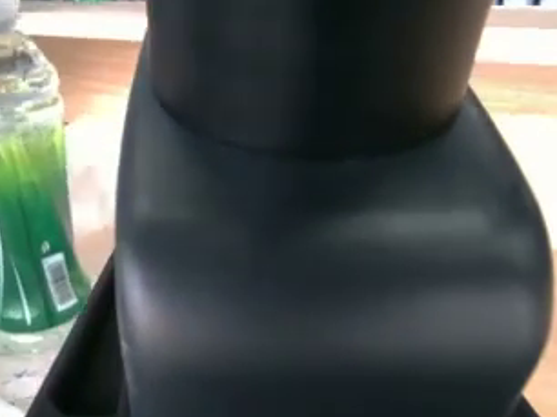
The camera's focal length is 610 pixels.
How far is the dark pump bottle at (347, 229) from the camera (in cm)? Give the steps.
Real size ≈ 3.9 cm
Edge pixels: (117, 229), (545, 229)
Apparent size = 545 − 117 = 428 px
Distance = focal length × real size / apparent size = 610 × 3.9 / 428 = 5.6 cm
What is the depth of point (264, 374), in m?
0.05
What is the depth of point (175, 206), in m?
0.05
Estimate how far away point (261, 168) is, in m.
0.06
